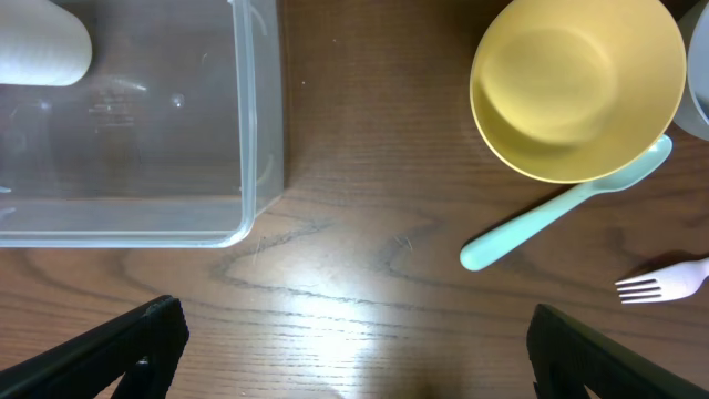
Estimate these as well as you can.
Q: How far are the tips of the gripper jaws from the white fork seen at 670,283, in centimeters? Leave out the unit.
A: 28.2
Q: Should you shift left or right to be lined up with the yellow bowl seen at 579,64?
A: right
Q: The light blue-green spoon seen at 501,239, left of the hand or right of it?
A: right
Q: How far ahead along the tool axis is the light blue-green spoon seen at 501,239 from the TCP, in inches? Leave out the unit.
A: 6.3
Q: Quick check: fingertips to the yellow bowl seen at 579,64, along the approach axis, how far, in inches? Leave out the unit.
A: 7.5
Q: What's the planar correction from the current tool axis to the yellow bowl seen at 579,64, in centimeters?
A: right by 15.7 / up by 5.3
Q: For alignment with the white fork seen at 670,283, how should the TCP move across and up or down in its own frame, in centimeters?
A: right by 22.8 / down by 9.1
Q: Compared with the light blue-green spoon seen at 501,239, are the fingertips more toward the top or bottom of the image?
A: bottom
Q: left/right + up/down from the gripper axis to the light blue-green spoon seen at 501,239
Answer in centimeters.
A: right by 11.1 / down by 6.9
